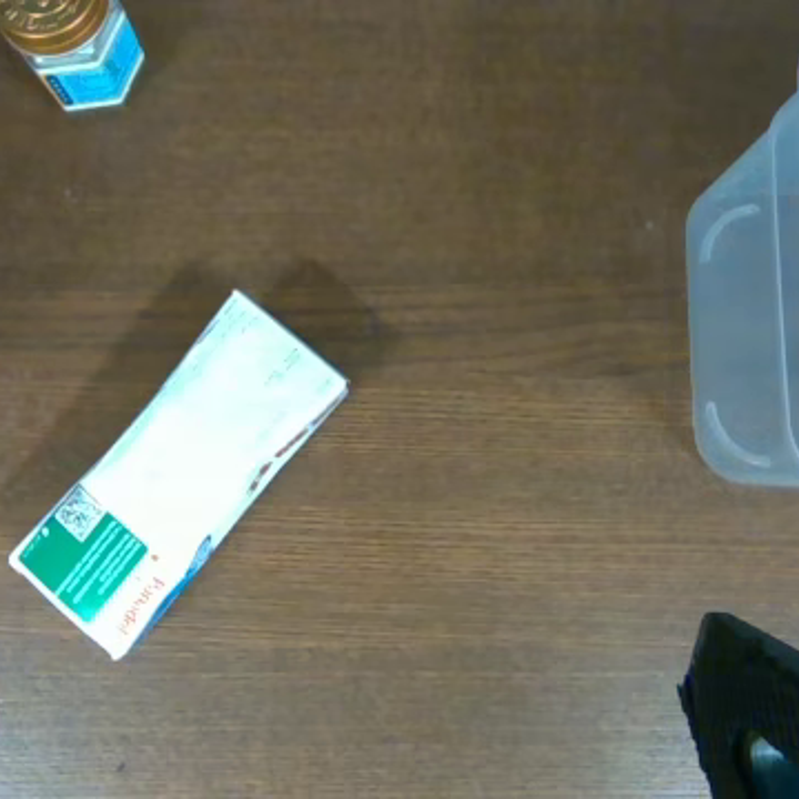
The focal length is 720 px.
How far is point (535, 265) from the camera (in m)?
0.28
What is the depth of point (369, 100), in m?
0.29
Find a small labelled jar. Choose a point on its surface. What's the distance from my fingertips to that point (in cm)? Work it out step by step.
Where the fingertips would meet: pixel (337, 656), depth ≈ 9.5 cm
Small labelled jar: pixel (74, 43), depth ≈ 25.1 cm
Forward = object depth - fingertip depth = 25.1 - 9.5 = 15.6 cm
Right of the fingertips ≈ -9.4 cm
Down from the fingertips ≈ -15.9 cm
Distance = √(forward² + right² + down²) = √(15.6² + (-9.4)² + (-15.9)²) = 24.2 cm
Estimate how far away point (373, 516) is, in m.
0.27
